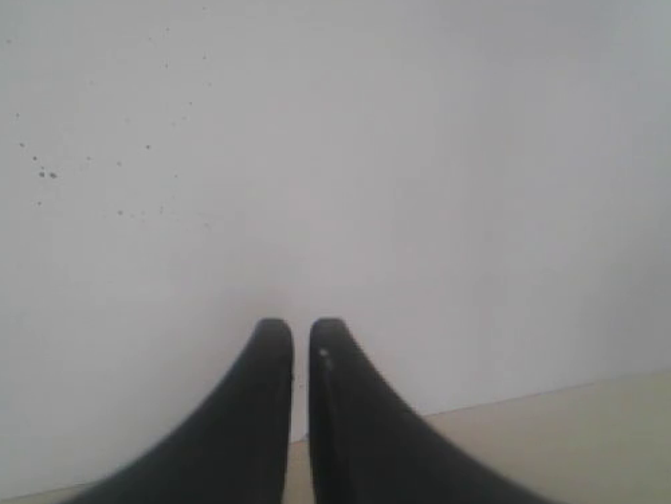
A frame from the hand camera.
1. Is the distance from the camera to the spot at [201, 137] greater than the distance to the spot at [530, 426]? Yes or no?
no
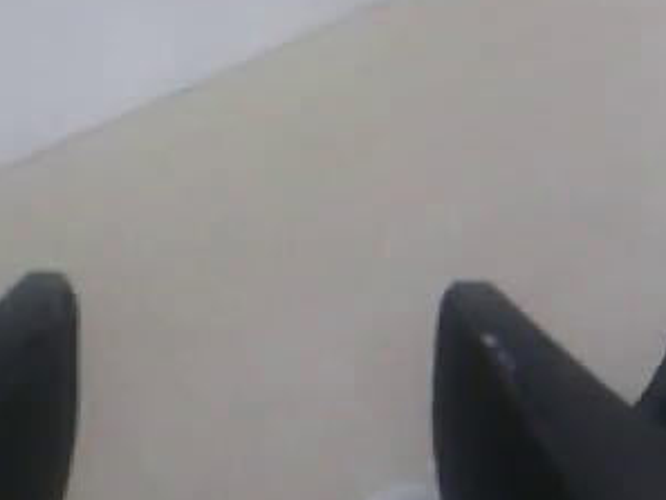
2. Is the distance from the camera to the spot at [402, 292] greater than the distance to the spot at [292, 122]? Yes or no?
no
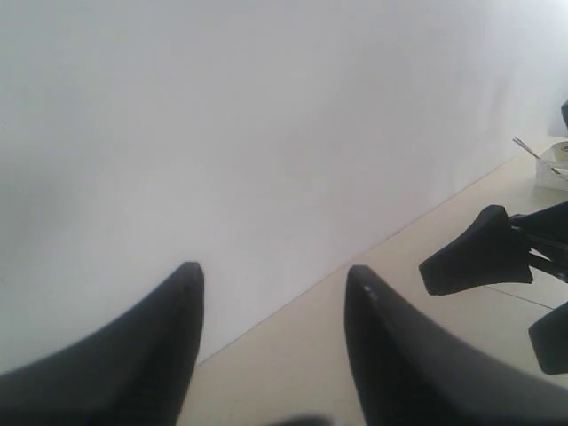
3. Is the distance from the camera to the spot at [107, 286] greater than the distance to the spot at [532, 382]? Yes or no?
yes
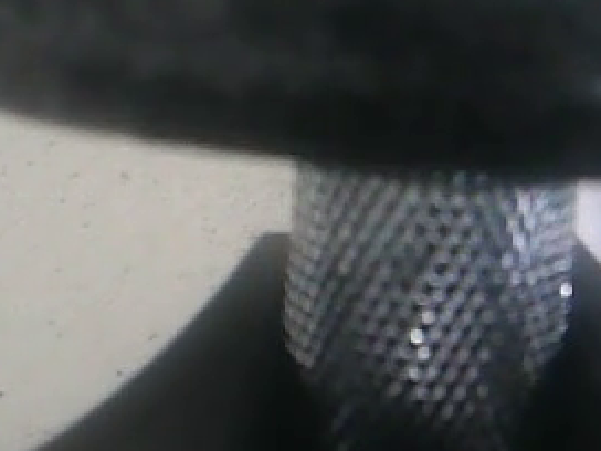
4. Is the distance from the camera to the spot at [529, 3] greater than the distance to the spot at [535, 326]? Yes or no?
no
